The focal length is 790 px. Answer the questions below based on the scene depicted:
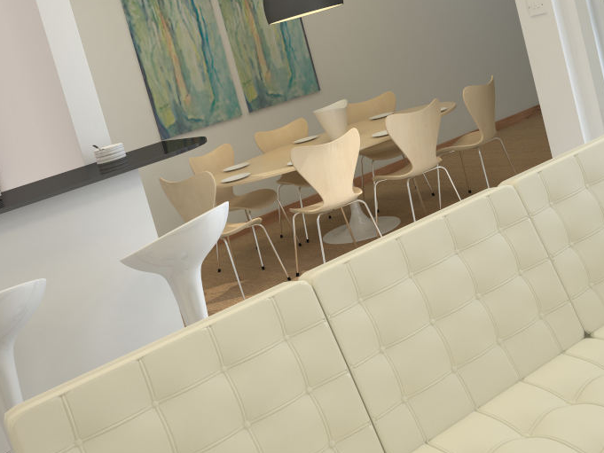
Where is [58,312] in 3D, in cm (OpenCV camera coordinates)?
(-95, 34, 308)

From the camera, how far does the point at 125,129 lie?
21.0 ft

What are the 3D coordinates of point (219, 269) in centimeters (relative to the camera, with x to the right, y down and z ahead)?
(-63, 33, 604)

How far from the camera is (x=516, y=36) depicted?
8.95 meters

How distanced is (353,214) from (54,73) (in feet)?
9.73

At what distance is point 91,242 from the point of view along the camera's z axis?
10.3 feet

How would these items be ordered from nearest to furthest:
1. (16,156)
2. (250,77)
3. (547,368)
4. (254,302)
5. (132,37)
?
(254,302), (547,368), (16,156), (132,37), (250,77)

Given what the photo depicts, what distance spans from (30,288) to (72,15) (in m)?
1.70

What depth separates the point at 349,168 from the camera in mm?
5017

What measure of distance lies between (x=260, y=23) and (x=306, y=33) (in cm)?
52

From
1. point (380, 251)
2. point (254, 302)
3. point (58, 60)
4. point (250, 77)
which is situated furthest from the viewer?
point (250, 77)

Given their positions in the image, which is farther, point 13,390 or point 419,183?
point 419,183

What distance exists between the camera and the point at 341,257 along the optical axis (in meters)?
2.14

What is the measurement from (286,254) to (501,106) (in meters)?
4.00

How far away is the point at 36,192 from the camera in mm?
3048

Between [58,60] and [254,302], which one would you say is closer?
[254,302]

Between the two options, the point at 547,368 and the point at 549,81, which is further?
the point at 549,81

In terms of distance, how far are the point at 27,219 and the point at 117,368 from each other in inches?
56.7

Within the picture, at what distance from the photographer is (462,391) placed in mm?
2158

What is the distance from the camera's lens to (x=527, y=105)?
9.08 m

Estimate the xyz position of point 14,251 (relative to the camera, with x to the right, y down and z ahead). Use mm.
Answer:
(-1096, 96, 2969)

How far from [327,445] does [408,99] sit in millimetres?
6493

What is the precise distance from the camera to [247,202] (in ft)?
19.8
